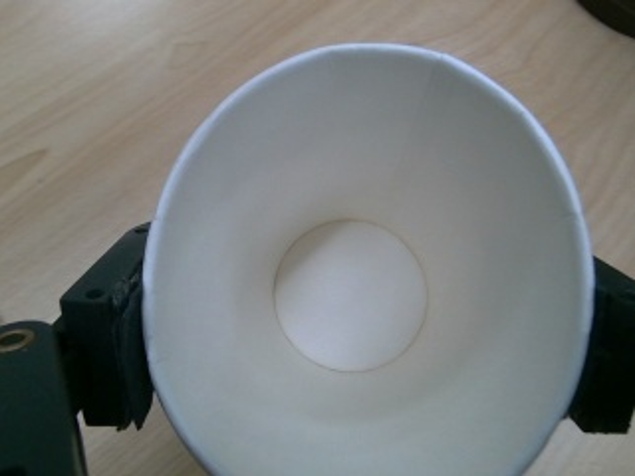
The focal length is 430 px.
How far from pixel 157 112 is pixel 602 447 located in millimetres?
222

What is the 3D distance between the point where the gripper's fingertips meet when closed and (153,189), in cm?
9.3

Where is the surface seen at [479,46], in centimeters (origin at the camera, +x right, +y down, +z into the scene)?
(8.0, -9.6, 21.9)

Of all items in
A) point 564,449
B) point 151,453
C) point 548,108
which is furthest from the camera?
point 548,108

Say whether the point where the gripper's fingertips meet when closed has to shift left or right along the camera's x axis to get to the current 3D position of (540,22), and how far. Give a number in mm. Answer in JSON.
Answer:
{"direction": "right", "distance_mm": 114}

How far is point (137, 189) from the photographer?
16.9 cm

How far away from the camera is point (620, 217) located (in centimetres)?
20.3

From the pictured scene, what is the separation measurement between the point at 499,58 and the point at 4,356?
235 mm

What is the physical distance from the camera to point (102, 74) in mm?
181

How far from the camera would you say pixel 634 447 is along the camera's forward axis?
0.173 metres

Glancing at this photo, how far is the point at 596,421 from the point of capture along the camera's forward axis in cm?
7.5

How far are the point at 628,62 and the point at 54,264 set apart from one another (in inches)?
11.39

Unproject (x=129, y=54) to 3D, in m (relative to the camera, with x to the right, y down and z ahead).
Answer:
(-0.083, -0.082, 0.186)

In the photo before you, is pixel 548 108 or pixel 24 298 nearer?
pixel 24 298

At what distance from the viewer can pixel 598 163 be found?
0.210 metres

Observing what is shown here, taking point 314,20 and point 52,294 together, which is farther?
point 314,20

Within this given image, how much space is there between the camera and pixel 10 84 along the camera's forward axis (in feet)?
0.565

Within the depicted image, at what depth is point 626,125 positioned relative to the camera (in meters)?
0.220

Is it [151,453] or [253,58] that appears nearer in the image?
[151,453]

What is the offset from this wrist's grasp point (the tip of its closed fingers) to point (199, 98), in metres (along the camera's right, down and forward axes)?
(-0.054, -0.068, 0.071)

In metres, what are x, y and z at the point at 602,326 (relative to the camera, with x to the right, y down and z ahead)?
(0.046, 0.014, 0.072)

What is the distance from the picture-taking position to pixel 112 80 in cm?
18.1

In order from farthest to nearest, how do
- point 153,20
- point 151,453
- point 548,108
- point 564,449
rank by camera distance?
point 548,108
point 153,20
point 564,449
point 151,453

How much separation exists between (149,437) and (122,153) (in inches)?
4.30

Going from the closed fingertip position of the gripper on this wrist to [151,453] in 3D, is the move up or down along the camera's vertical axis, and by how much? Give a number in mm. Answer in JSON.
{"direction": "down", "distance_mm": 66}

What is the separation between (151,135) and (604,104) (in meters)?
0.218

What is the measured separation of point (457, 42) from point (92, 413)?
8.77 inches
